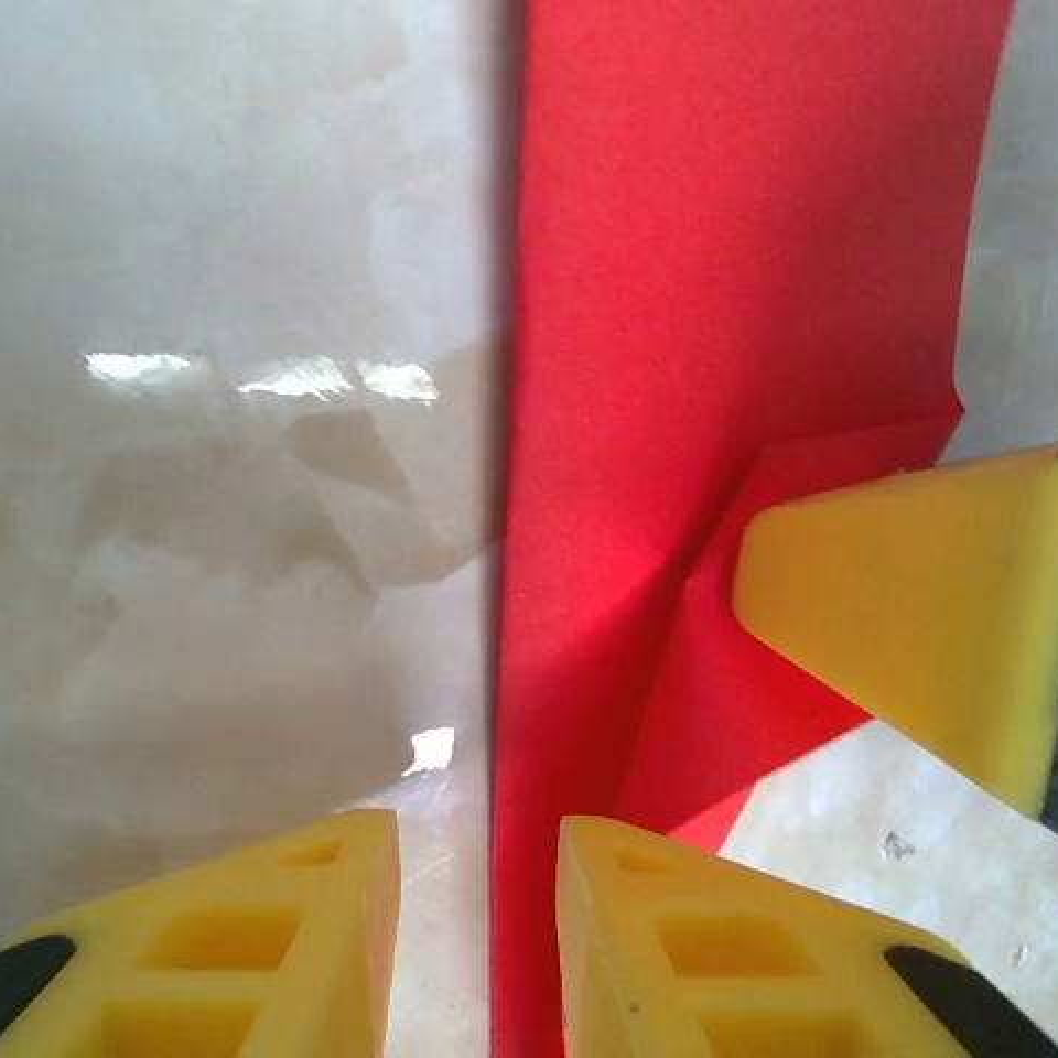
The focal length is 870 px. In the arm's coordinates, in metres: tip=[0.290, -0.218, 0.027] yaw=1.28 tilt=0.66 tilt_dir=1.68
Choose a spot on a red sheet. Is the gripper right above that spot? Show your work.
Red sheet: at (750, 166)
Where the gripper would land: (419, 801)
Error right in the image ≈ 0.047 m
Error up in the image ≈ 0.077 m
Image right, in the arm's axes = (cos(yaw), sin(yaw)) = (cos(1.28), sin(1.28)) = (0.287, 0.958)
Image up, in the arm's axes = (-sin(yaw), cos(yaw)) = (-0.958, 0.287)
Move = error right × image right + error up × image up = 0.047 × (0.287, 0.958) + 0.077 × (-0.958, 0.287) = (-0.060, 0.067) m
Target = tip + move = (0.290, -0.218) + (-0.060, 0.067) = (0.230, -0.151) m
Length of the move = √((-0.060)² + 0.067²) = 0.090 m
Lined up (within 0.02 m)? 0.090 ≥ 0.02, so no
